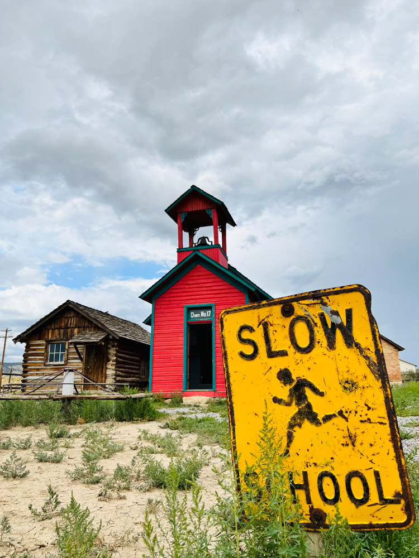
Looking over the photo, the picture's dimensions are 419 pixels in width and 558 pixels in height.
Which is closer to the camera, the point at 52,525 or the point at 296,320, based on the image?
the point at 296,320

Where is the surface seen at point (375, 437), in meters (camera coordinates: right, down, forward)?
(0.78, 0.75, 1.67)

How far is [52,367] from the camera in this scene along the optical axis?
18938 millimetres

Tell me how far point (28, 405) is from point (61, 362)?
11078 millimetres

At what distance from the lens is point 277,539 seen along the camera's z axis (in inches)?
61.6

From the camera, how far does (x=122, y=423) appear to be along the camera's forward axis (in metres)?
8.30

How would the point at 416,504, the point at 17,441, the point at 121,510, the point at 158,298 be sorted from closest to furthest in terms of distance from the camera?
the point at 416,504, the point at 121,510, the point at 17,441, the point at 158,298

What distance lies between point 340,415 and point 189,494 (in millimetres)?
2693

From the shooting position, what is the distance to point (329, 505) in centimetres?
171

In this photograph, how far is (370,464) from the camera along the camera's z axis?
167 cm

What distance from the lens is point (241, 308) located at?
6.68ft

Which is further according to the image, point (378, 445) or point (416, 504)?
point (416, 504)

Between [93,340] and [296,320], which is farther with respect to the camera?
[93,340]

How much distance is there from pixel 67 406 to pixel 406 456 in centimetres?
734

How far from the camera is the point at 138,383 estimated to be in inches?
797

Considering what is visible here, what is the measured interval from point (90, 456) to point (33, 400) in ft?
18.7

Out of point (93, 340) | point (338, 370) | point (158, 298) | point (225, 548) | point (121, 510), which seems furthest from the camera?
point (93, 340)

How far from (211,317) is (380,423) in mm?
12223

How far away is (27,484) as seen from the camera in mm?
3883

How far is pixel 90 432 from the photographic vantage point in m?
6.45

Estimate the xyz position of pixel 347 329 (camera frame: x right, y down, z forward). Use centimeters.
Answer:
(70, 25, 178)

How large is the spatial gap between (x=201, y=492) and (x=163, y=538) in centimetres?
116

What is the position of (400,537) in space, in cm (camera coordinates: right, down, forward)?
(112, 152, 209)
